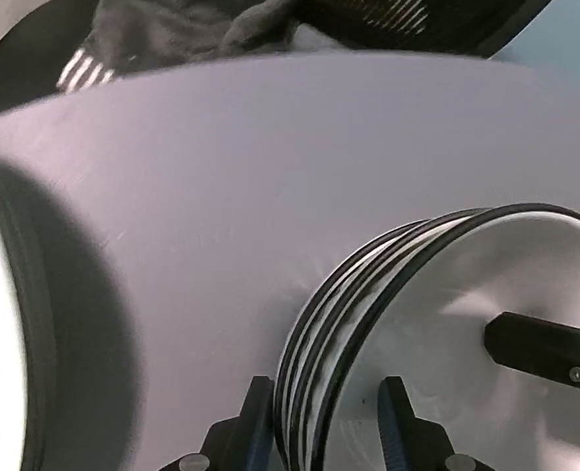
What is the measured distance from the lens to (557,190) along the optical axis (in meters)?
0.18

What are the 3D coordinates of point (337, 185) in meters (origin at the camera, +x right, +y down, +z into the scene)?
(0.019, -0.020, 0.162)

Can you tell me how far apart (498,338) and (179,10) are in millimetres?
357

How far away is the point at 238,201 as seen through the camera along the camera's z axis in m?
0.15

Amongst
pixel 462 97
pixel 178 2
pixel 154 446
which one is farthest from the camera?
pixel 178 2

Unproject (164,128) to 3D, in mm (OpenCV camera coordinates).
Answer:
(-49, -42, 150)

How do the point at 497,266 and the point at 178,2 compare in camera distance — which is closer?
the point at 497,266

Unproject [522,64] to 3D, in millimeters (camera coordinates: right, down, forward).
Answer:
(127, -101, 187)

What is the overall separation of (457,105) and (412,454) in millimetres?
161

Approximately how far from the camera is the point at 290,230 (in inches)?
6.17

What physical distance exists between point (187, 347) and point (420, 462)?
102 millimetres

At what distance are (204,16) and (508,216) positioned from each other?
1.074 ft

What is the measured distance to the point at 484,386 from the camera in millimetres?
125

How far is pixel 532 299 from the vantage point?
115 mm

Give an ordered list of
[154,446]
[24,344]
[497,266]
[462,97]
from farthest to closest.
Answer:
[462,97], [154,446], [497,266], [24,344]

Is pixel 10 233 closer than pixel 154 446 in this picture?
Yes

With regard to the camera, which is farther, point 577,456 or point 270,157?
point 270,157

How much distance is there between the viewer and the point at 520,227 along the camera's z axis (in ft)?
0.32

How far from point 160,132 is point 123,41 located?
25.9cm

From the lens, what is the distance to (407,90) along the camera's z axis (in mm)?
171

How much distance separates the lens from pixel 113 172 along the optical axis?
145mm

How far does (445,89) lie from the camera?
175mm
